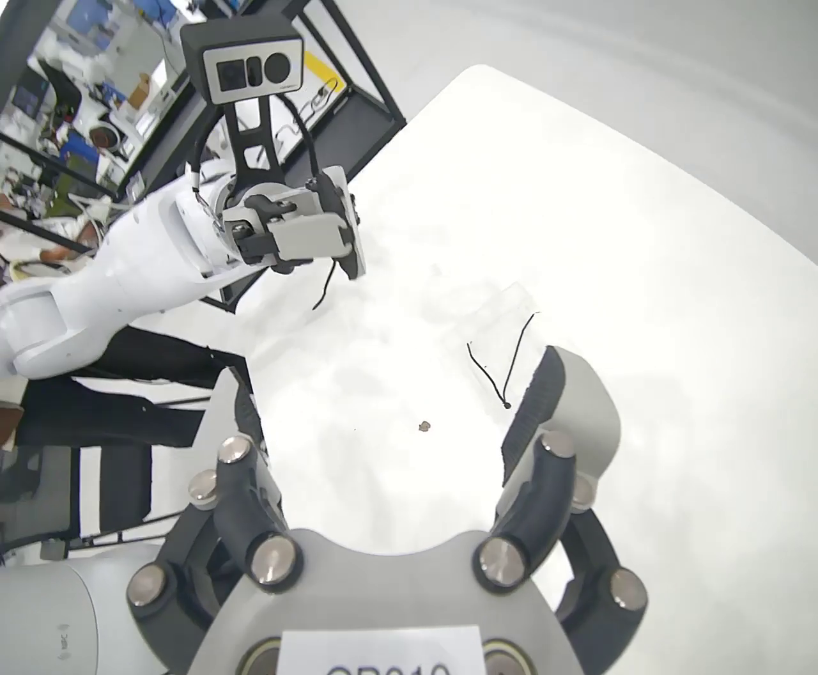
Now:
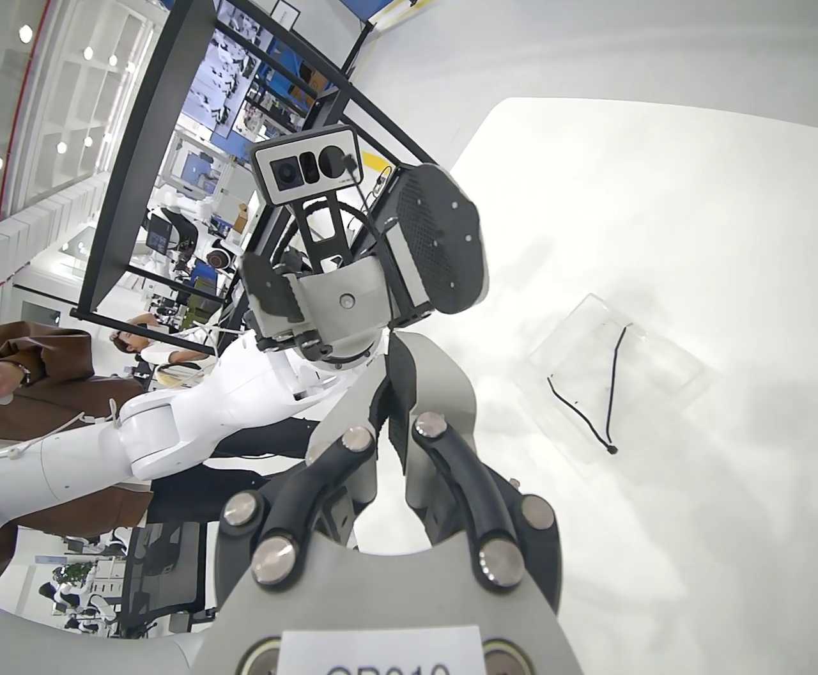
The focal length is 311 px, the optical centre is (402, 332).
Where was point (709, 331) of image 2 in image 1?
[591, 330]
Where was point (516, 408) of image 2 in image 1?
[437, 364]
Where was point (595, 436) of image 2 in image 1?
[496, 393]
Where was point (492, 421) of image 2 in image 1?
[417, 368]
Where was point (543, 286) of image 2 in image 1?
[479, 265]
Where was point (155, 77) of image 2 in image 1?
out of view
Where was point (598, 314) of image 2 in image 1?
[517, 299]
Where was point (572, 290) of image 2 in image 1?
[501, 274]
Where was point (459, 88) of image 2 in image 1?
[429, 18]
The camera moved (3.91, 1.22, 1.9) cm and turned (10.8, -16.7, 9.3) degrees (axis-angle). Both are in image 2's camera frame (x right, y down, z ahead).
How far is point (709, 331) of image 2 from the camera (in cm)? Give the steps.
Match in image 1: (591, 330)
Lens distortion: too large to triangulate
Depth by eye ~ 20.0 cm
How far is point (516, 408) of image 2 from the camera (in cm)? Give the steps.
Match in image 1: (437, 364)
Lens distortion: small
With the camera's turn undone = (437, 364) rotated by (-10.8, 16.7, -9.3) degrees = (549, 416)
Parallax in x = 549 - 516 = 33 px
Pixels from centre = 549 - 402 = 147 px
Depth = (focal length * move right - pixels from centre * move ahead) / parallax = (311 * 3.91 - 147 * 1.9) / 33 = (1216.01 - 279.3) / 33 = 936.71 / 33 = 28.4 cm
